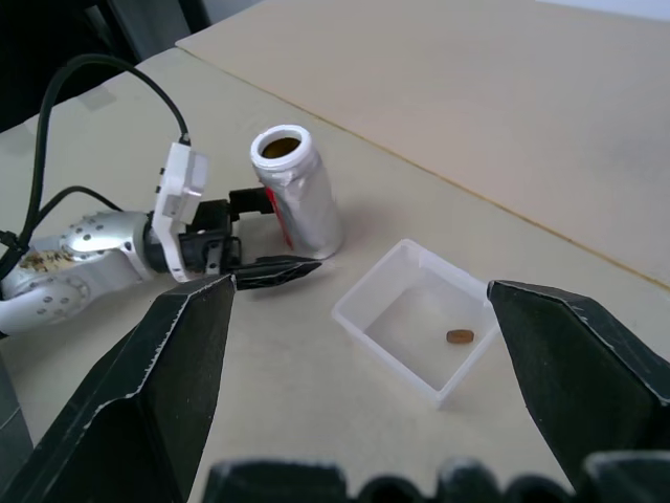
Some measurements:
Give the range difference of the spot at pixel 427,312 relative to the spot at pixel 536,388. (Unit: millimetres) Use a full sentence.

Taking the spot at pixel 536,388 as the reference, the spot at pixel 427,312 is farther away by 211 mm.

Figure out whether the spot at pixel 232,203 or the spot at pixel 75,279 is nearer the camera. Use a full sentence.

Of the spot at pixel 75,279 and the spot at pixel 232,203, nearest the camera position is the spot at pixel 75,279.

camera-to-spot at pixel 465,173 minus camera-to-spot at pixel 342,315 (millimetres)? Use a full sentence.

Depth-wise, the spot at pixel 465,173 exceeds the spot at pixel 342,315 by 95 mm.

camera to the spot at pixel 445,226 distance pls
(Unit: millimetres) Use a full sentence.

Relative to the camera, the spot at pixel 445,226 sits at a depth of 346 mm.

